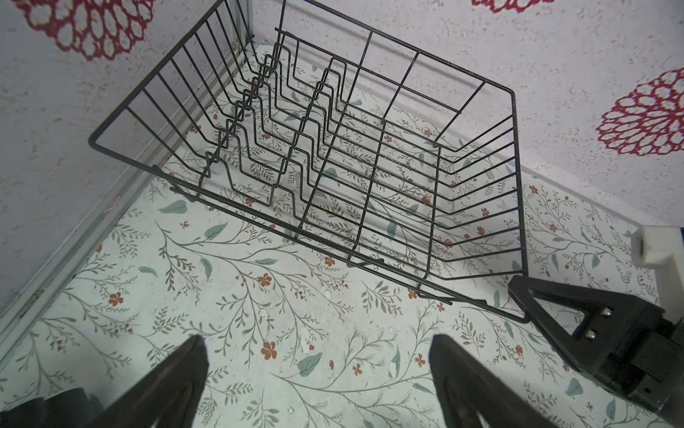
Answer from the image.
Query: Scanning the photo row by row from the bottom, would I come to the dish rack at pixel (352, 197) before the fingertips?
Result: No.
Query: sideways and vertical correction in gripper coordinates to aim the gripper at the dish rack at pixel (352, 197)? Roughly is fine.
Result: 5 cm right, 6 cm down.
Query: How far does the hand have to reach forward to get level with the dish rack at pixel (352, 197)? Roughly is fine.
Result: 29 cm.
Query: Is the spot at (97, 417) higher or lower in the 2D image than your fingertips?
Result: Lower.
